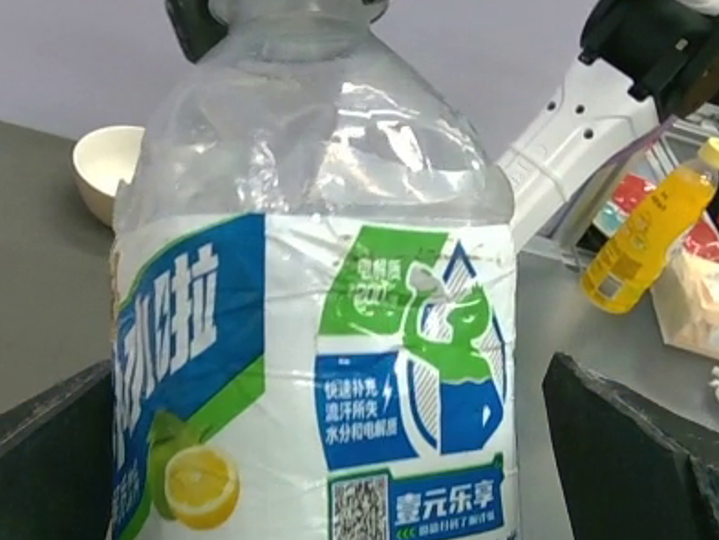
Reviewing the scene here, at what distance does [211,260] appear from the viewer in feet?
0.307

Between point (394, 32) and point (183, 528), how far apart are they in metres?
0.723

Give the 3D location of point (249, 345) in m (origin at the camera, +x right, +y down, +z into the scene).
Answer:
(-0.014, 0.010, 0.091)

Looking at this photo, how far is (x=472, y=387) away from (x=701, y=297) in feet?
2.560

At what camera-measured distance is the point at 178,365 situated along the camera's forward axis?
0.315 ft

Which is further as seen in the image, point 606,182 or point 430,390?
point 606,182

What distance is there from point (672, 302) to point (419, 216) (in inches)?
32.10

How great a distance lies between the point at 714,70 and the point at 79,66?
0.609 metres

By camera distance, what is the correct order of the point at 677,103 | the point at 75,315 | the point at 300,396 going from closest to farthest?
the point at 300,396, the point at 677,103, the point at 75,315

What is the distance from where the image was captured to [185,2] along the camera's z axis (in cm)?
12.8

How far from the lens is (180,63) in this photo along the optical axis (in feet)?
2.485

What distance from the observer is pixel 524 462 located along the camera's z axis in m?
0.645

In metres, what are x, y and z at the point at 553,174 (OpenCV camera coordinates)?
(0.136, -0.067, 0.509)

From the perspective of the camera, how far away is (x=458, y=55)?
773 millimetres

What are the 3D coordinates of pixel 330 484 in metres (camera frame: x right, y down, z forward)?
(-0.004, 0.028, 0.093)

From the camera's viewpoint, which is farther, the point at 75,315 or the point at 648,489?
the point at 75,315

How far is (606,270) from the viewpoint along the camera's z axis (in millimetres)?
824

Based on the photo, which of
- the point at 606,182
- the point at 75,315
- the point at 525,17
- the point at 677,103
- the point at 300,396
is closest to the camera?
the point at 300,396

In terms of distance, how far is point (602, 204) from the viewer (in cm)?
87.0

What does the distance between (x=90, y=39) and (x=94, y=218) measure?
200 millimetres

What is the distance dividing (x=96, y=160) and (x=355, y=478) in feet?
2.118

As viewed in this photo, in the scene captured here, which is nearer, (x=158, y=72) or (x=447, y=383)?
(x=447, y=383)

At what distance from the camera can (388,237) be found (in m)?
0.098
